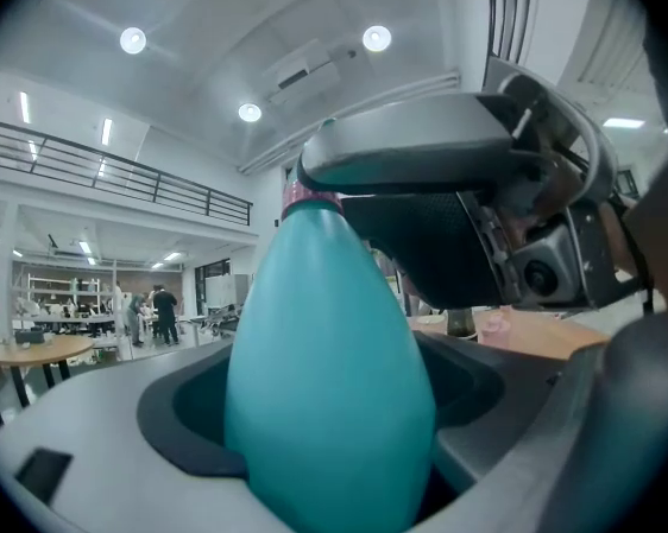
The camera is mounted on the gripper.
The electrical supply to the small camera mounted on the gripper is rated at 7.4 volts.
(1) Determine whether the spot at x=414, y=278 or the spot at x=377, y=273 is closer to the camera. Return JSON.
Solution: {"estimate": "spot at x=377, y=273"}
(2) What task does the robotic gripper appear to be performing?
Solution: The gripper appears to be grasping a bottle-shaped object by its neck.
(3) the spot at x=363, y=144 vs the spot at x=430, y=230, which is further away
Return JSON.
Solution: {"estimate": "spot at x=430, y=230"}
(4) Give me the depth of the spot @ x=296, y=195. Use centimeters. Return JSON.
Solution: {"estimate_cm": 9}
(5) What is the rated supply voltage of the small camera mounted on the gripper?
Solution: The rated supply voltage of the camera is 7.4 volts.
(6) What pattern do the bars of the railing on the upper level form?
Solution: The railing has several parallel horizontal bars crossed by upright posts.
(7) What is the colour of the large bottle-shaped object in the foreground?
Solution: Teal
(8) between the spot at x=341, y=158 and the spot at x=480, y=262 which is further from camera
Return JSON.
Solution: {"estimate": "spot at x=480, y=262"}
